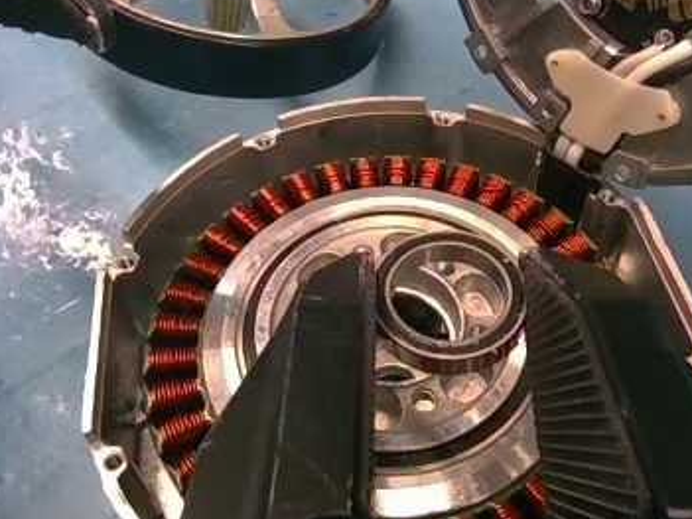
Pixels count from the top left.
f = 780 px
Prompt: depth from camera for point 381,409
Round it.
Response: 5 in

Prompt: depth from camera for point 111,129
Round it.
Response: 8 in

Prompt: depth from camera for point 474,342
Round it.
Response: 5 in

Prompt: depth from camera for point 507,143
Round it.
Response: 6 in

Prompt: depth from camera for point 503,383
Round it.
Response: 5 in

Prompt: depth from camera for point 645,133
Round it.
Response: 5 in

